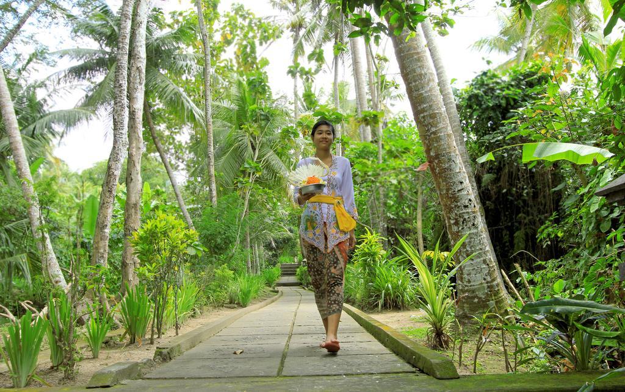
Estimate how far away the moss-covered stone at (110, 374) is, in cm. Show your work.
Opposite edges: (86, 386), (140, 365)
Actual size ~ 37.7 cm
Size in the image = sqrt((140 - 86)**2 + (386 - 365)**2) = 58 px
Focal length ~ 430 px
Distance = focal length * actual size / size in the image = 430 * 37.7 / 58 = 279.5 cm
